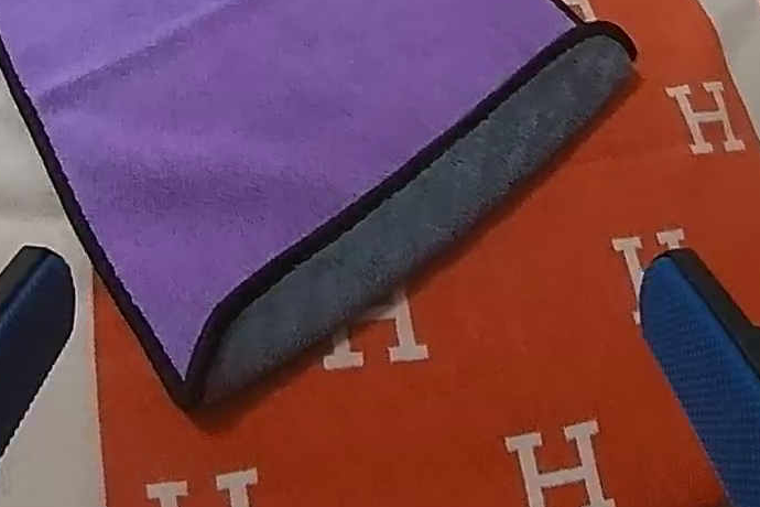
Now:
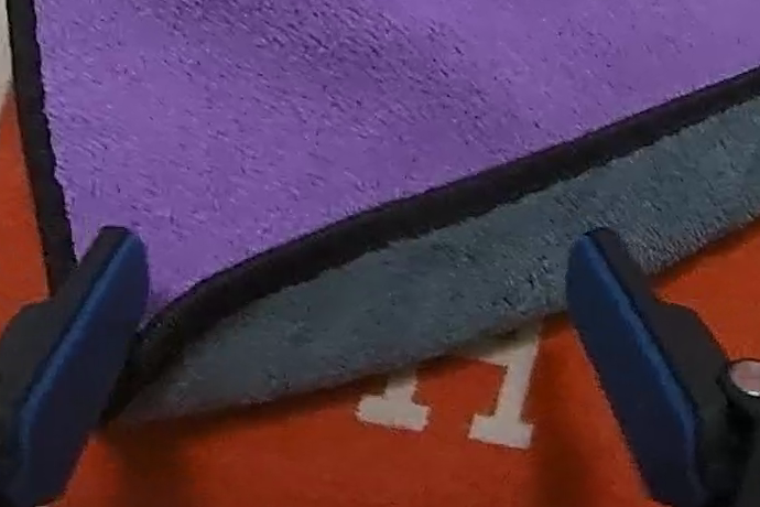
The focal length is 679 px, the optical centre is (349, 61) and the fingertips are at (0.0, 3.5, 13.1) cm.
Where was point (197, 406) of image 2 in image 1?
[237, 382]
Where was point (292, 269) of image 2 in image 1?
[251, 294]
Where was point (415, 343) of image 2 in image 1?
[332, 313]
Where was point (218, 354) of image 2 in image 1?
[233, 349]
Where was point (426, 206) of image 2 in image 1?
[305, 246]
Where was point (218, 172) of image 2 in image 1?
[204, 268]
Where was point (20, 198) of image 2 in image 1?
[117, 320]
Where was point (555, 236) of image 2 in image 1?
[380, 239]
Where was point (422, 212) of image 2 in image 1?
[304, 249]
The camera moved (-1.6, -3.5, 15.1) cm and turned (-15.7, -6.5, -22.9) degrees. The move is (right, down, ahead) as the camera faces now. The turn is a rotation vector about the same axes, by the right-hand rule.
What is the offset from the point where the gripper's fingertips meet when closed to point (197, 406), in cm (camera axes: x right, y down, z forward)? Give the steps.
Same point in image 1: (237, 382)
Lens distortion: noticeable, but triangulation still works here
With the camera's turn undone = (237, 382) rotated by (15.7, 6.5, 22.9) degrees = (249, 130)
Disparity in y = 130 - 406 = -276 px
Pixels from centre = 130 - 61 = 69 px
Depth = (focal length * move down - pixels from centre * move ahead) / disparity = (679 * (-3.5) - 69 * 15.1) / (-276) = (-2376.5 - 1041.9) / (-276) = -3418.4 / (-276) = 12.4 cm
Right of the camera ≈ -3.1 cm
Down from the camera ≈ 7.1 cm
From the fingertips = (right, down, depth) - fingertips = (-3.1, 7.1, 12.4) - (0.0, 3.5, 13.1) = (-3.1, 3.6, -0.7) cm
If I closed now, would that point be between the fingertips? no
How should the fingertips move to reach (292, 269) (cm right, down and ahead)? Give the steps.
Same point in image 1: (251, 294)
Lens distortion: small
With the camera's turn undone = (251, 294) rotated by (15.7, 6.5, 22.9) degrees = (288, 65)
Disparity in y = 65 - 269 = -204 px
Pixels from centre = 65 - 61 = 4 px
Depth = (focal length * move down - pixels from centre * move ahead) / disparity = (679 * (-3.5) - 4 * 15.1) / (-204) = (-2376.5 - 60.4) / (-204) = -2436.9 / (-204) = 11.9 cm
Right of the camera = (x - centre x) * depth / focal length = (292 - 349) * 11.9 / 679 = -1.0 cm
Down from the camera = (y - centre y) * depth / focal length = (269 - 61) * 11.9 / 679 = 3.6 cm
From the fingertips = (right, down, depth) - fingertips = (-1.0, 3.6, 11.9) - (0.0, 3.5, 13.1) = (-1.0, 0.1, -1.2) cm
If I closed now, would that point be between the fingertips? yes
